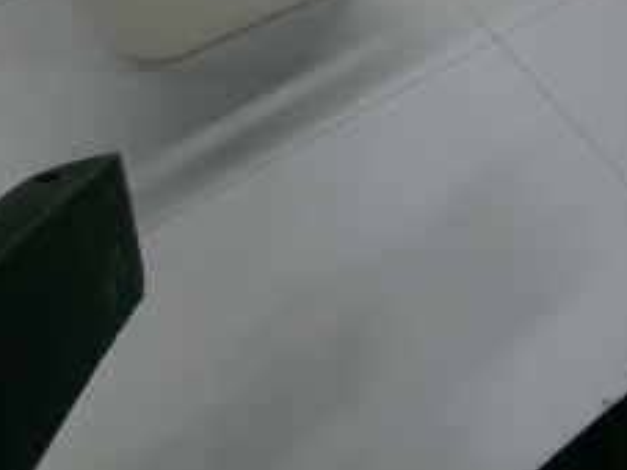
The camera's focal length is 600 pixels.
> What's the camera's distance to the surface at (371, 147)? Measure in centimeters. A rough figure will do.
I'd estimate 18 cm.
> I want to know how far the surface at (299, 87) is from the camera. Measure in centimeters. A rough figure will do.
Roughly 18 cm.
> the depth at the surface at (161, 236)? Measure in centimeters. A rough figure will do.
I'd say 17 cm.
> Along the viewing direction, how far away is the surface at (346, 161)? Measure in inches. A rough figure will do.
That's 7 in.
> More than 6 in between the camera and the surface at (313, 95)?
yes
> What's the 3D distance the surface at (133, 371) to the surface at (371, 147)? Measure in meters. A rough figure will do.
approx 0.09 m
